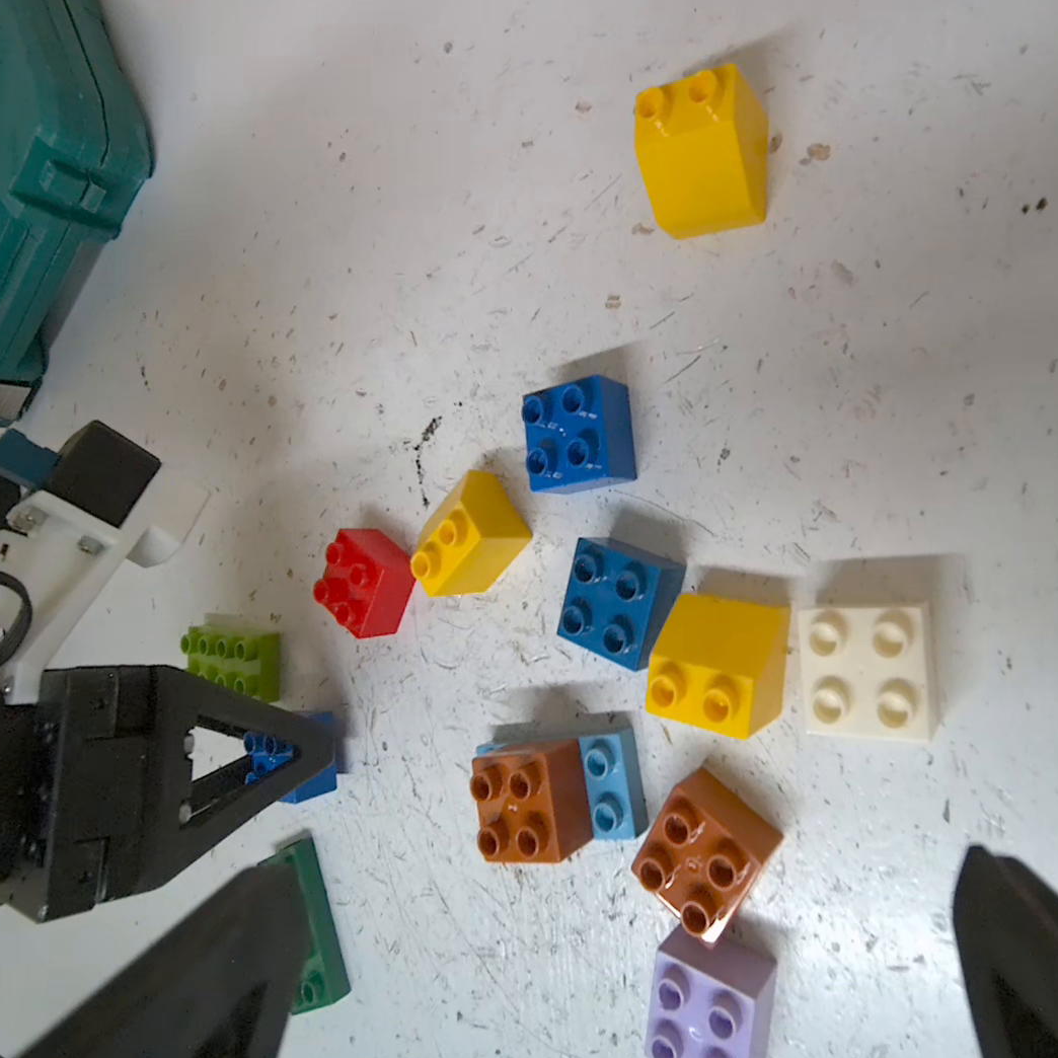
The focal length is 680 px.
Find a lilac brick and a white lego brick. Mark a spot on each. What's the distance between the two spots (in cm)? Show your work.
Lilac brick: at (711, 1004), depth ≈ 19.2 cm
White lego brick: at (859, 646), depth ≈ 17.7 cm
Difference in the image plane ≈ 10.3 cm
Depth difference = 19.2 - 17.7 = 1.5 cm
Straight-line distance = √(difference in the image plane² + depth difference²) = √(10.3² + 1.5²) = 10.4 cm
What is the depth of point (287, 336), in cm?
33.4
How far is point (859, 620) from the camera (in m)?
0.177
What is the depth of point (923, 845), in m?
0.187
